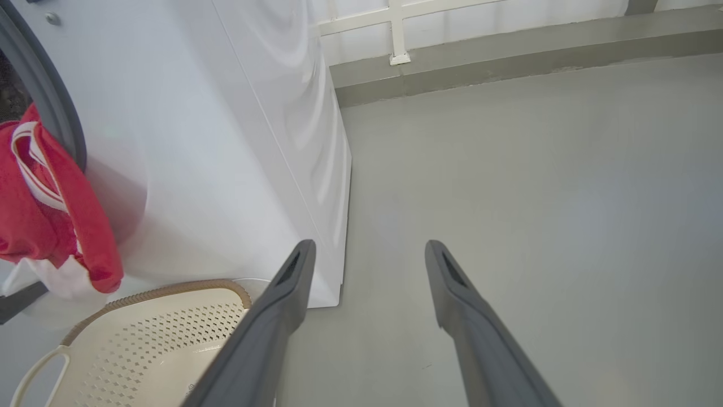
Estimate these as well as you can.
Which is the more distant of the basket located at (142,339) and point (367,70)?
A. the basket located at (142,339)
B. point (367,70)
B
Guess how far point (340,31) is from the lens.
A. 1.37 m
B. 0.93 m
B
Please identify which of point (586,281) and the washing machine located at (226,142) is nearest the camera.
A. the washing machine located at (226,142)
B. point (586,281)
A
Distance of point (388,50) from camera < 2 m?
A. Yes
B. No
A
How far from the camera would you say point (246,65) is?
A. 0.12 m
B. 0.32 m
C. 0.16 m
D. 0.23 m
D
